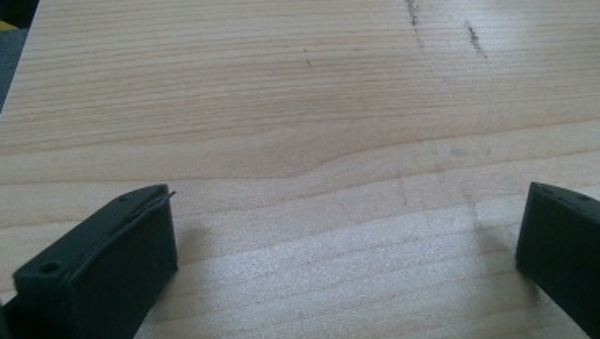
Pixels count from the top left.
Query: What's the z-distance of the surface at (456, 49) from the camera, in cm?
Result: approximately 14 cm
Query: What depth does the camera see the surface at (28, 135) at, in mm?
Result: approximately 126 mm
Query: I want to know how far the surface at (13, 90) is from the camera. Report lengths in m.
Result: approximately 0.13 m
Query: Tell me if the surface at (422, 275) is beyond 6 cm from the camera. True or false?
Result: true
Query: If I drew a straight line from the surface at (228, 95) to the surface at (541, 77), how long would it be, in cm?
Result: approximately 12 cm
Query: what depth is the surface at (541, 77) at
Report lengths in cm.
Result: approximately 13 cm
